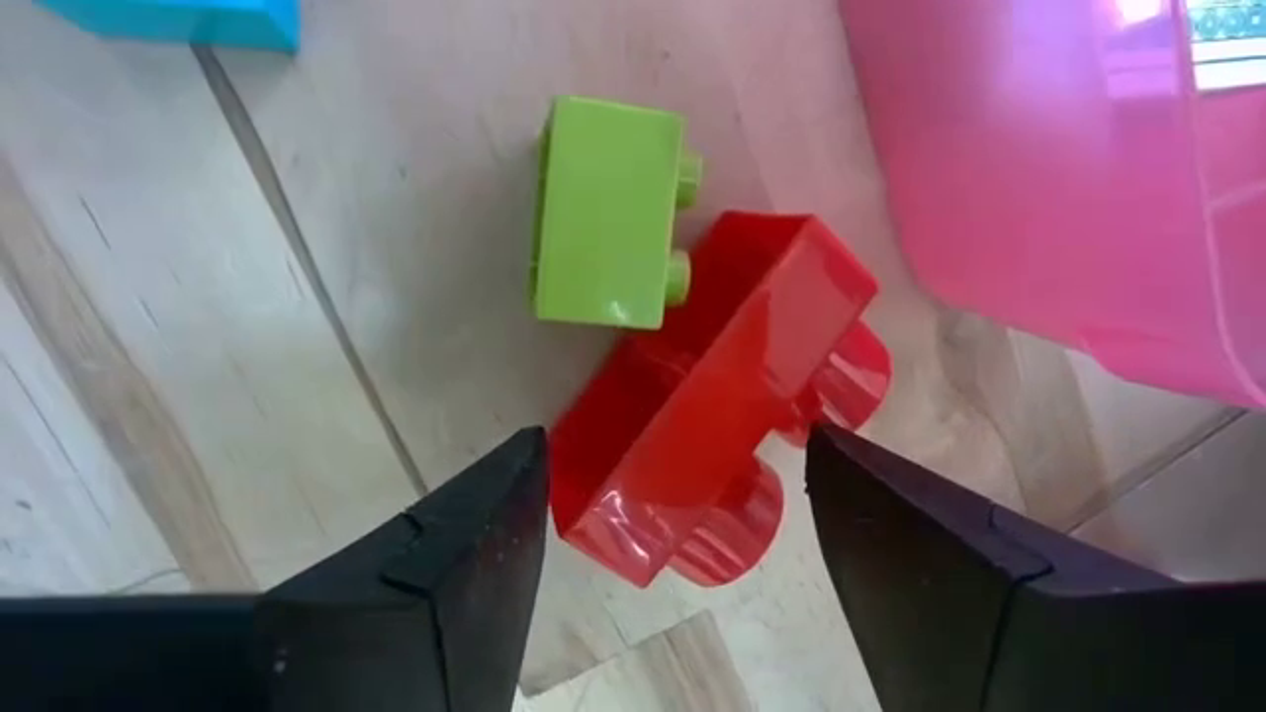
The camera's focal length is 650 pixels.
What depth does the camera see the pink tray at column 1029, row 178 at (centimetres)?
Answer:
9.4 centimetres
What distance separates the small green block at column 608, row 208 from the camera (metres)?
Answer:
0.093 metres
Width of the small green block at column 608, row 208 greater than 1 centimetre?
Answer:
yes
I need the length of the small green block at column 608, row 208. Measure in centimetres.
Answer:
3.2 centimetres
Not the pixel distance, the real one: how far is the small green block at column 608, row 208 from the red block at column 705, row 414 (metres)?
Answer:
0.034 metres
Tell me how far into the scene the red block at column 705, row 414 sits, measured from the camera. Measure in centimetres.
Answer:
9.8 centimetres
